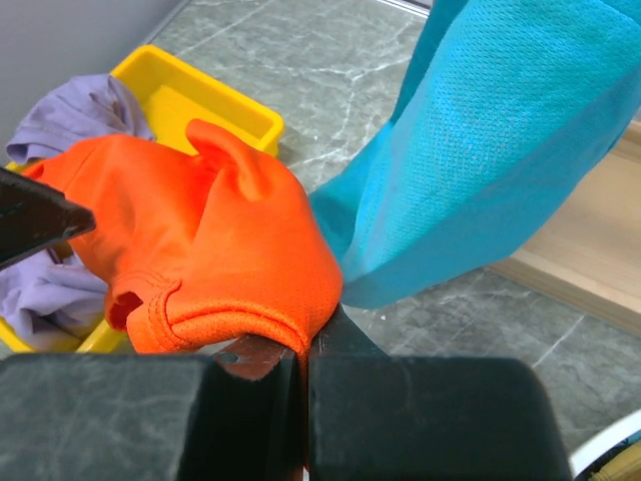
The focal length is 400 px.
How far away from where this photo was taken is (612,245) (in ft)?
1.509

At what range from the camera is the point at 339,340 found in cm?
8.7

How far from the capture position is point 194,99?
561mm

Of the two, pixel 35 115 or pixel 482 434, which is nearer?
pixel 482 434

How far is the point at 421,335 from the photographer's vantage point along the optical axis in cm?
43.6

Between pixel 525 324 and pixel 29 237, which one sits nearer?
pixel 29 237

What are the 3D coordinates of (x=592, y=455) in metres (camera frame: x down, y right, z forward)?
(0.172, 0.210, 0.309)

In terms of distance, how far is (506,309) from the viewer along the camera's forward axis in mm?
443

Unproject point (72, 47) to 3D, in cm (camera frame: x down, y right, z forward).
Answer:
(-28.0, -37.5, 57.0)

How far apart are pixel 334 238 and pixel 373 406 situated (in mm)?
434

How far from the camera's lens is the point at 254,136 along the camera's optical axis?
53.5 centimetres

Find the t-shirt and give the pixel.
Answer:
[220,251]

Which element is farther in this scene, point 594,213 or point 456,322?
point 594,213

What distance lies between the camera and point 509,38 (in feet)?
0.312

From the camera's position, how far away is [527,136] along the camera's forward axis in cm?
10.4

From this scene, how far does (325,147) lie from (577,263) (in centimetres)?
34.0

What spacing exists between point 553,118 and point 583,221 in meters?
0.450

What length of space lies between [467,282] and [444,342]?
0.076 metres
